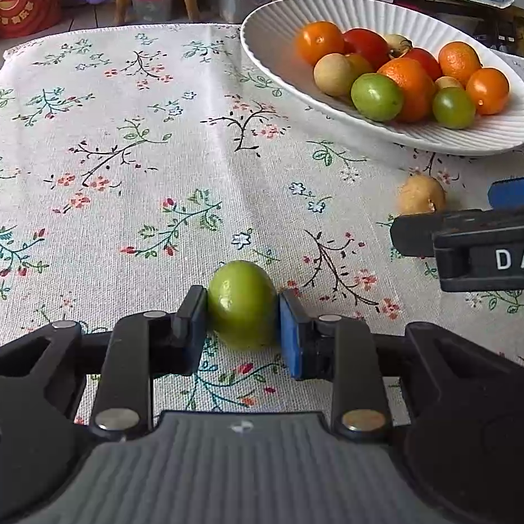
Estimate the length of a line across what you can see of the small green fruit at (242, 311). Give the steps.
True size ≈ 3.1 cm
Opposite edges: (242, 260), (242, 351)
Size in pixels = 351 - 260 = 91 px
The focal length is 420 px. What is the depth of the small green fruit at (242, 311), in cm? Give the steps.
Depth = focal length × true size / size in pixels = 420 × 3.1 / 91 = 14.3 cm
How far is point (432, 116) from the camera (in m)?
0.232
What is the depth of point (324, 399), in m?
0.133
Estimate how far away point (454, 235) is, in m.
0.112
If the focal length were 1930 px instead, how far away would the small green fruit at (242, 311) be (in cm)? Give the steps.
Depth = focal length × true size / size in pixels = 1930 × 3.1 / 91 = 65.7 cm
